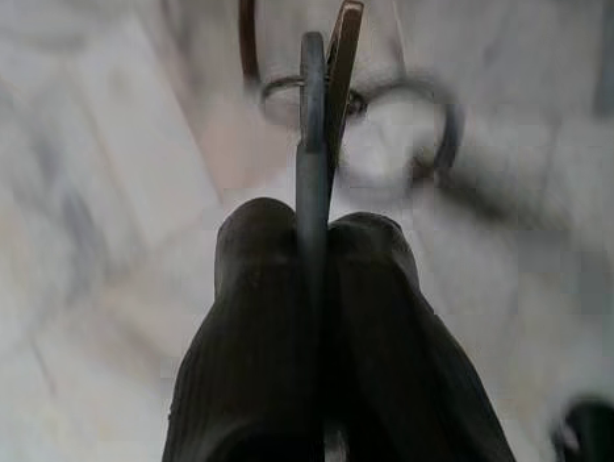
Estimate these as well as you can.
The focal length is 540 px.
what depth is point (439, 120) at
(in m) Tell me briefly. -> The distance from the camera to point (439, 120) is 0.714 m.
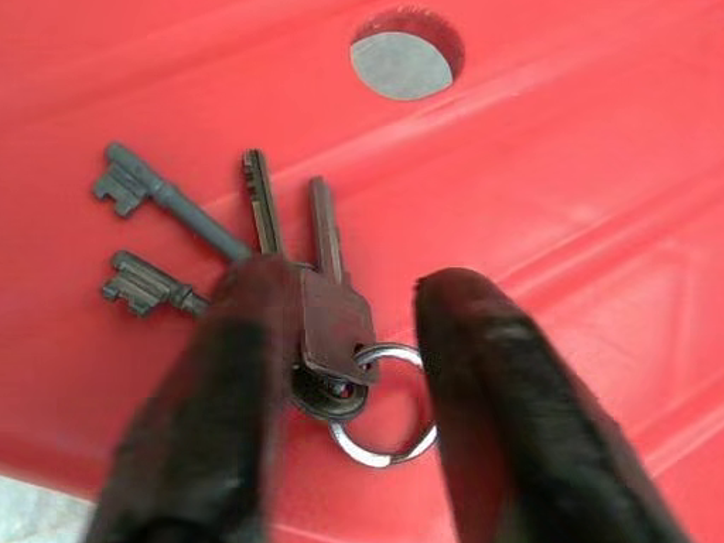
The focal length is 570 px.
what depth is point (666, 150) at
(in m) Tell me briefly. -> The distance from the camera to point (666, 150) is 0.161 m.
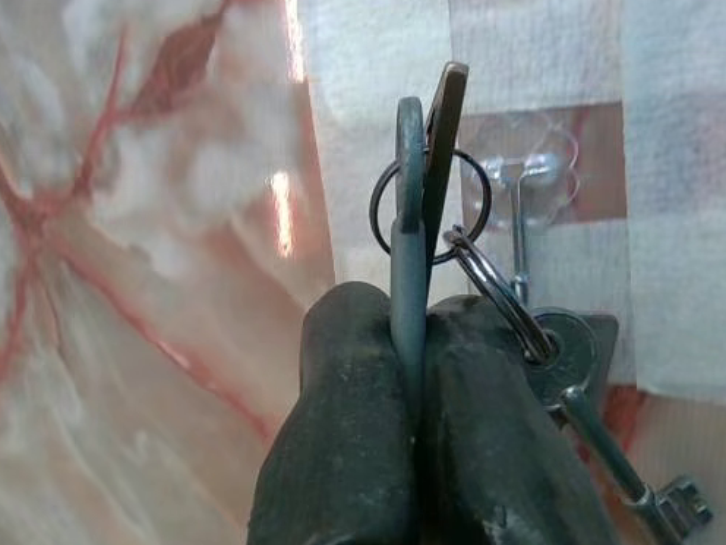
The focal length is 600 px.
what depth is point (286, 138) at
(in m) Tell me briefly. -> The distance from the camera to point (286, 138) is 0.141 m.
